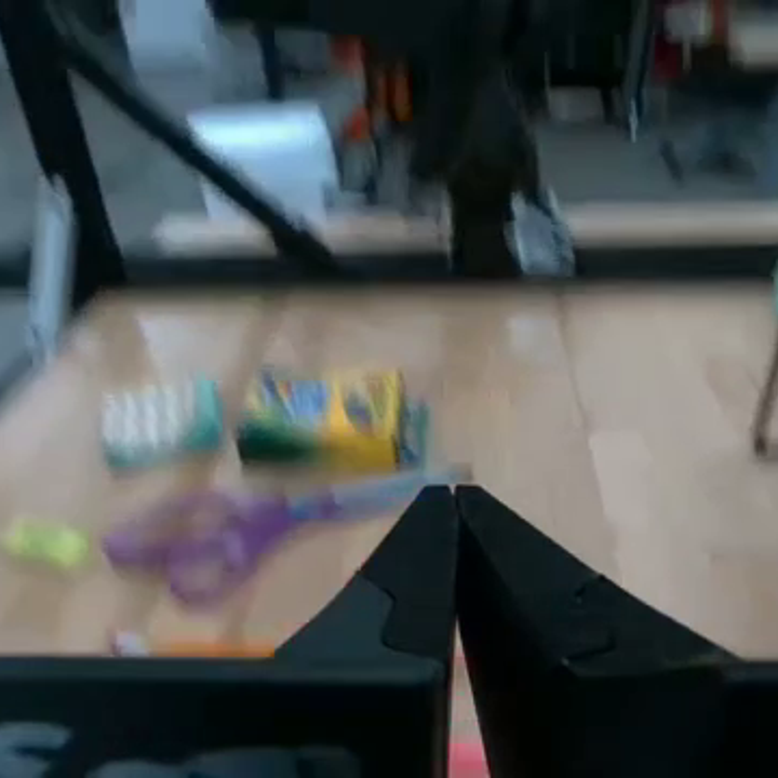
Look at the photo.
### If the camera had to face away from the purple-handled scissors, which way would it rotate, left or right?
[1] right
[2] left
[1]

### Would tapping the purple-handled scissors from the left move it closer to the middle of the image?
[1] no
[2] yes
[2]

